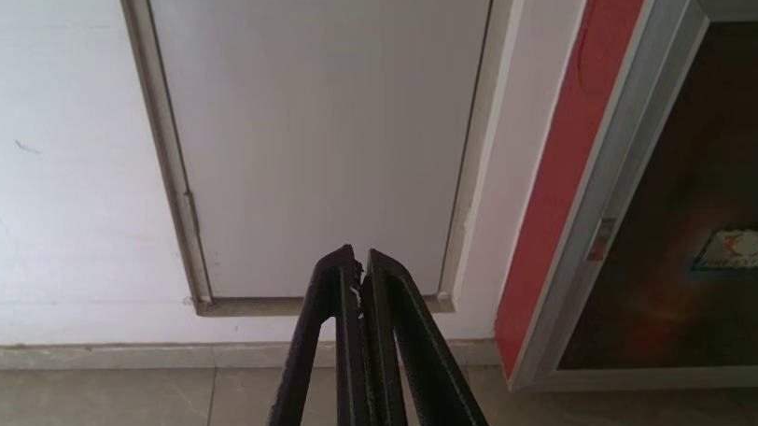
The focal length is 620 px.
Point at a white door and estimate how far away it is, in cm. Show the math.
Pixel: (313, 120)
Edges: (176, 127), (467, 127)
Apparent span = 467 - 176 = 291 px
Real span ≈ 48.8 cm
Distance = focal length · real span / apparent span = 620 · 48.8 / 291 = 104.0 cm
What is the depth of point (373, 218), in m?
1.177
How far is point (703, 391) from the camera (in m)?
1.346
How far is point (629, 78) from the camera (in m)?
0.738
